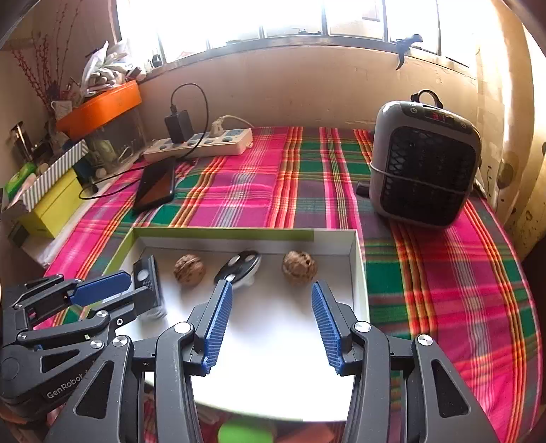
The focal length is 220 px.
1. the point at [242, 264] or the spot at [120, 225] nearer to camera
The point at [242, 264], it seems.
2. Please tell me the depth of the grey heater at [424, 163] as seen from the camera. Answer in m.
Depth: 0.165 m.
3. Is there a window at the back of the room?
Yes, there is a bright window along the back.
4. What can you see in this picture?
I can see a white tray holding two brown ball-like things and two dark objects, a plaid tablecloth, a grey appliance with a grille, a power strip with a black plug, a phone-like dark object, an orange container, a window, a curtain and black robot gripper parts.
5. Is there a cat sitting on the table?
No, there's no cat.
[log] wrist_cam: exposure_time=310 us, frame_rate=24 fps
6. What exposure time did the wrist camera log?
The logged exposure time was 310 us.
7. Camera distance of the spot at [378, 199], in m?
Around 0.216 m.
